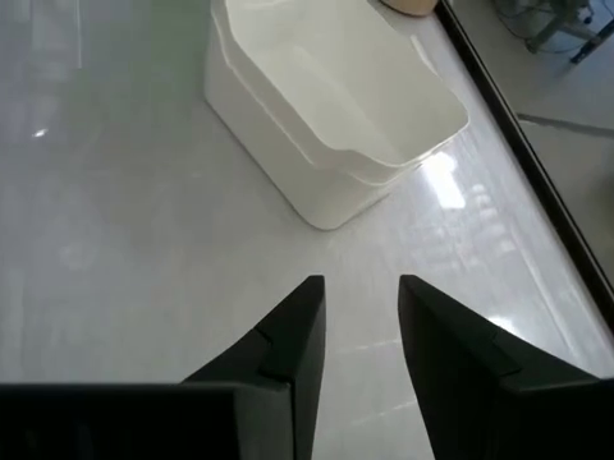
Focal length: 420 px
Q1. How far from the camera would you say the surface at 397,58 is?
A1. Approximately 37.2cm.

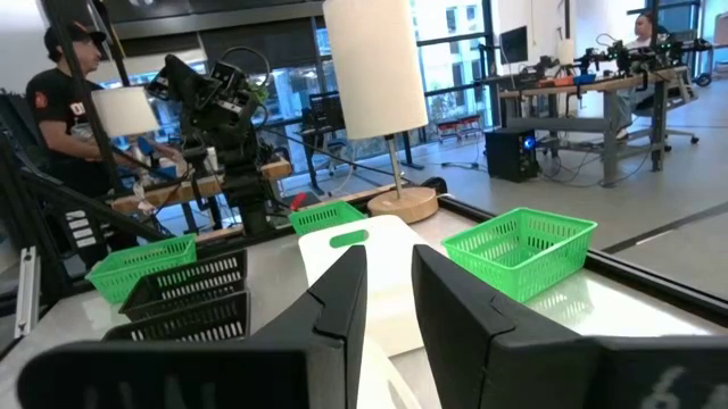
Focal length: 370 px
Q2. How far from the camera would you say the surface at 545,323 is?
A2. Approximately 6.4cm.

